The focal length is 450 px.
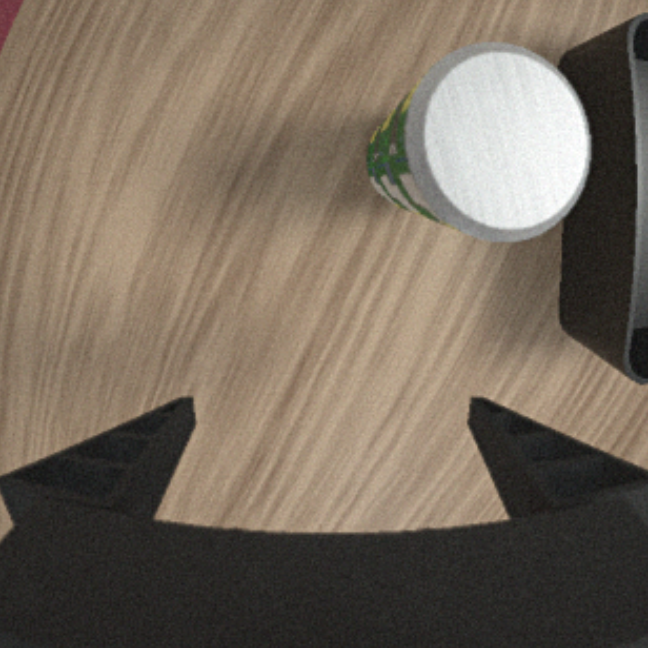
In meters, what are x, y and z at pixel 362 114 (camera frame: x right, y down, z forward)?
(0.021, -0.110, 0.216)

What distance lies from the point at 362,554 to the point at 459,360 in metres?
0.20

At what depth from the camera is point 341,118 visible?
21.7 cm

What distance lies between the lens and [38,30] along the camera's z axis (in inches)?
7.76

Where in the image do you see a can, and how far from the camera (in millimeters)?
[484, 144], 96 millimeters

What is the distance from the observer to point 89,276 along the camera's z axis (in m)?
0.25

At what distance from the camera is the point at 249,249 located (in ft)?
0.79

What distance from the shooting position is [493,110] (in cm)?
9.4

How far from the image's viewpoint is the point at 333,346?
0.26 metres

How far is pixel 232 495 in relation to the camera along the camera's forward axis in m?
0.29

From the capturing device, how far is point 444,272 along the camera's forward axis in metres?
0.24

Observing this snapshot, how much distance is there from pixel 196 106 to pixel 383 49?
0.352ft

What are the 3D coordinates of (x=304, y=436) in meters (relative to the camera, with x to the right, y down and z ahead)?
(-0.012, 0.071, 0.276)
